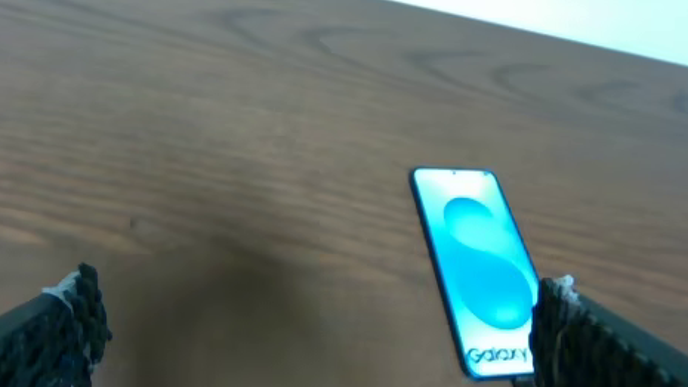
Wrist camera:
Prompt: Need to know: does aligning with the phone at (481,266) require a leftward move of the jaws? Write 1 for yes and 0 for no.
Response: 0

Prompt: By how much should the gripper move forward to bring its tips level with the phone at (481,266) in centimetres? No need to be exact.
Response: About 19 cm.

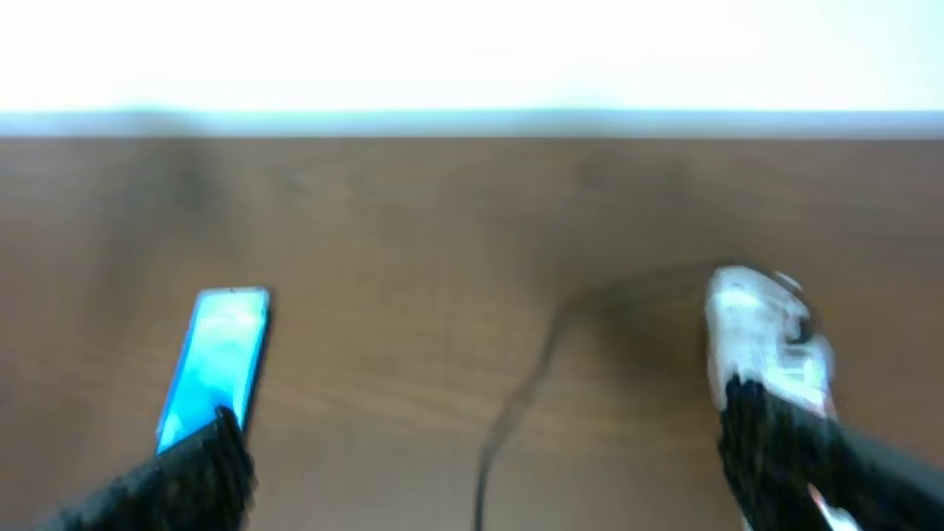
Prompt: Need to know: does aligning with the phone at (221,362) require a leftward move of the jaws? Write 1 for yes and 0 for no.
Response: 1

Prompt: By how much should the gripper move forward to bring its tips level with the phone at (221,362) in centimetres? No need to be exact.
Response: About 27 cm.

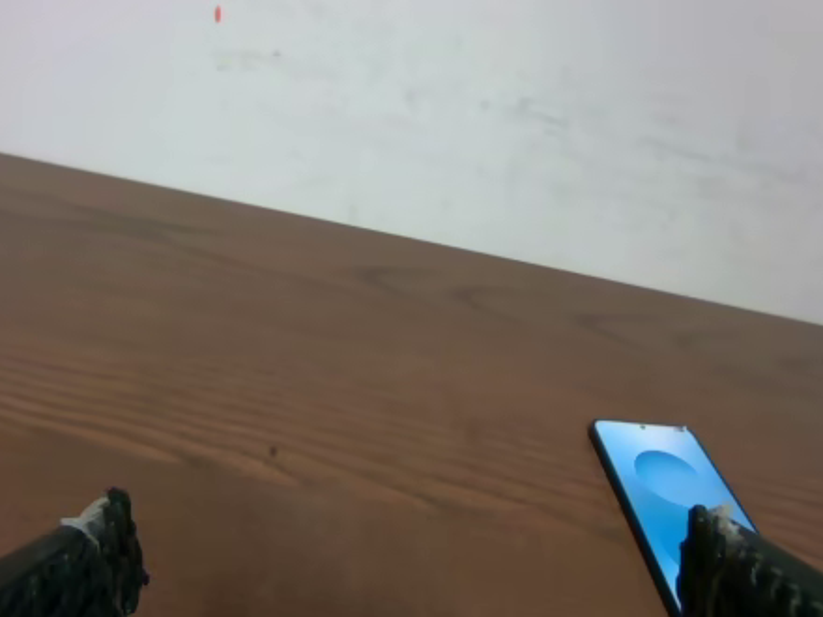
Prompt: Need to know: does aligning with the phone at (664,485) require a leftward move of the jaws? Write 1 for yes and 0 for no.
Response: 0

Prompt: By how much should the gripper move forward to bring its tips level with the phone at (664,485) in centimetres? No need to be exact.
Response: About 21 cm.

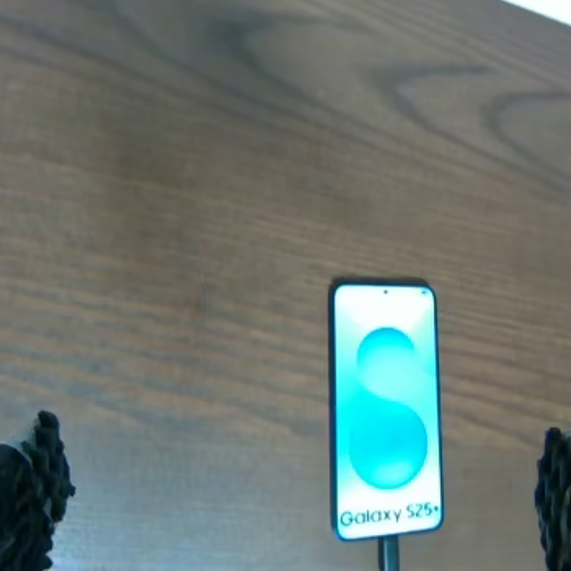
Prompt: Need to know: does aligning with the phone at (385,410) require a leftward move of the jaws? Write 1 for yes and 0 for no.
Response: 0

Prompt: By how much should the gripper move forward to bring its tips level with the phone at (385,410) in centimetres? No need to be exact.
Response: About 19 cm.

